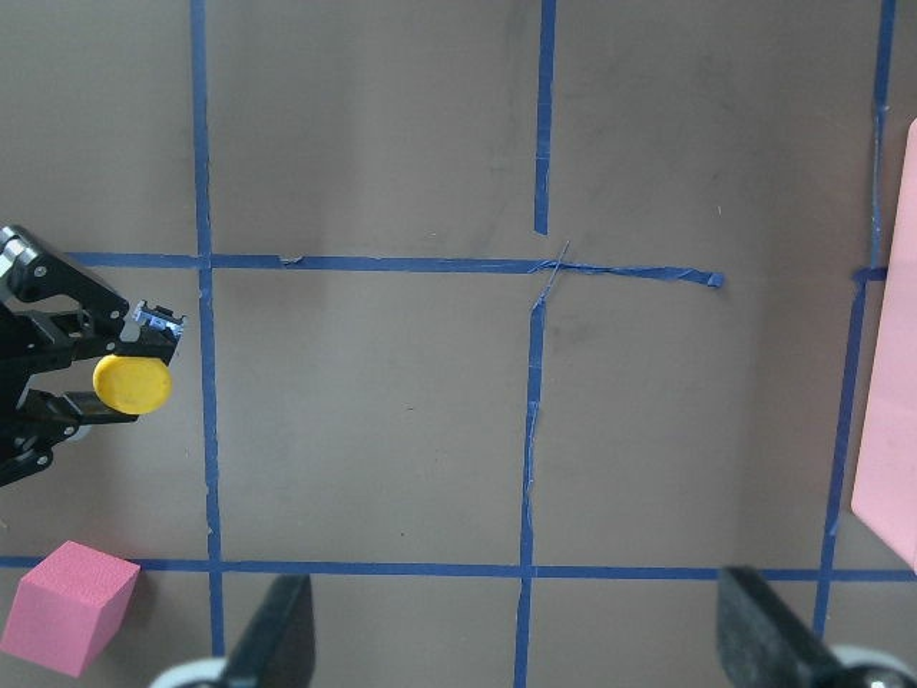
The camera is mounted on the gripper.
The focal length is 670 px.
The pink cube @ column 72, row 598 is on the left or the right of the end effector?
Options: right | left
left
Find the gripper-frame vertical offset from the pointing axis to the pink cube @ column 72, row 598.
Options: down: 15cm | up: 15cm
down: 15cm
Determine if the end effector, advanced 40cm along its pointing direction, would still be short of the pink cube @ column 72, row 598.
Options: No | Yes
No
